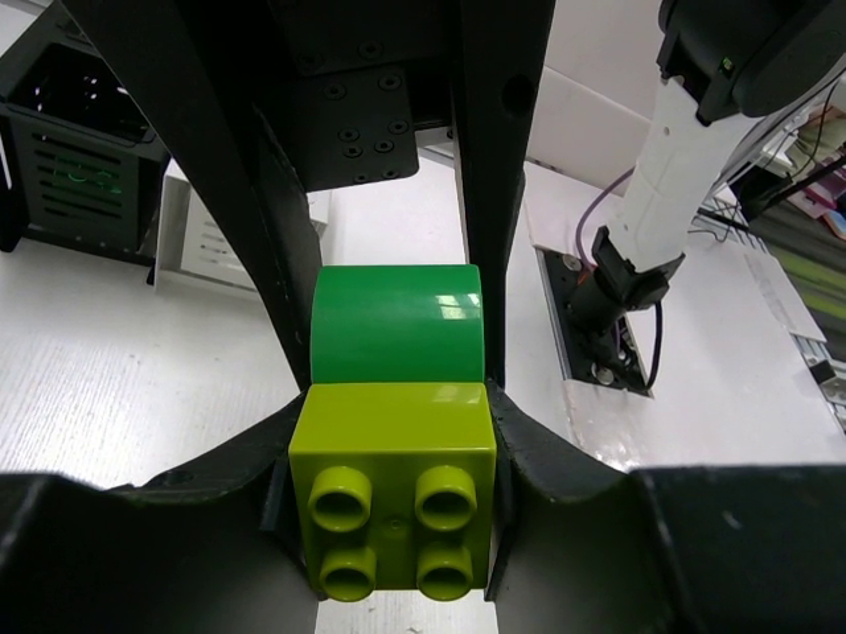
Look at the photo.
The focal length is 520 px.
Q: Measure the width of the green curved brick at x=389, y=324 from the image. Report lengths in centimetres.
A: My estimate is 3.1cm.
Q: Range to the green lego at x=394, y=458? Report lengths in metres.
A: I'd say 0.075m.
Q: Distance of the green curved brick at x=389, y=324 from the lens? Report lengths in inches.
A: Roughly 3.6in.
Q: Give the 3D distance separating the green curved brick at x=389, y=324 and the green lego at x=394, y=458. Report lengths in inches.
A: Close to 1.0in.
